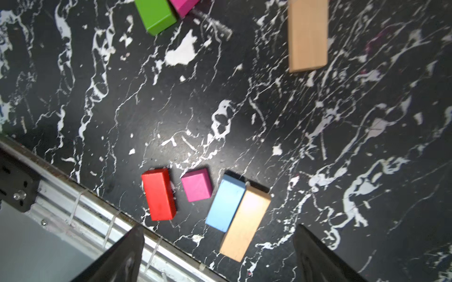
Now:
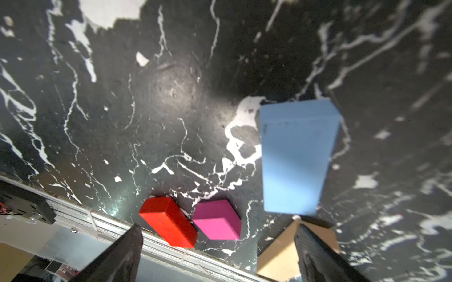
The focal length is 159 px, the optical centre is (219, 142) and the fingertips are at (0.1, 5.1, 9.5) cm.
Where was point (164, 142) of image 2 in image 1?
[178, 122]
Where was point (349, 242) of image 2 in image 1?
[280, 207]
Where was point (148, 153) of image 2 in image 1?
[165, 129]
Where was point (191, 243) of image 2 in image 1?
[171, 217]
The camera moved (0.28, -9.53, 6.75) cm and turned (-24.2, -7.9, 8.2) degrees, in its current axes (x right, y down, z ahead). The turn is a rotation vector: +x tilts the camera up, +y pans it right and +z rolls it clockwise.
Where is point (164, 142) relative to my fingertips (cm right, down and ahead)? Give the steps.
Same point in image 1: (178, 122)
Lens distortion: small
Without the rotation = (178, 122) rotated by (24.2, 7.9, -8.2) degrees = (189, 53)
Shift in y = 53 - 142 = -89 px
Pixels from centre = 53 - 142 = -89 px
Depth = (focal length * move down - pixels from centre * move ahead) / shift = (159 * (-9.53) - (-89) * 6.75) / (-89) = (-1515.27 - (-600.75)) / (-89) = -914.52 / (-89) = 10.3 cm
Right of the camera = (x - centre x) * depth / focal length = (164 - 219) * 10.3 / 159 = -3.6 cm
Down from the camera = (y - centre y) * depth / focal length = (142 - 142) * 10.3 / 159 = 0.0 cm
Offset = (right, down, depth) - fingertips = (-3.6, 0.0, 10.3) - (0.1, 5.1, 9.5) = (-3.7, -5.1, 0.8) cm
Would the fingertips close on that exact spot? no
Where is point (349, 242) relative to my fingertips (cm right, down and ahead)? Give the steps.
Same point in image 1: (280, 207)
Lens distortion: small
Without the rotation = (280, 207) rotated by (24.2, 7.9, -8.2) degrees = (306, 128)
Shift in y = 128 - 242 = -114 px
Pixels from centre = 128 - 142 = -14 px
Depth = (focal length * move down - pixels from centre * move ahead) / shift = (159 * (-9.53) - (-14) * 6.75) / (-114) = (-1515.27 - (-94.5)) / (-114) = -1420.77 / (-114) = 12.5 cm
Right of the camera ~ 10.4 cm
Down from the camera ~ 7.3 cm
Offset = (right, down, depth) - fingertips = (10.4, 7.3, 12.5) - (0.1, 5.1, 9.5) = (10.3, 2.2, 3.0) cm
Would the fingertips close on that exact spot? no
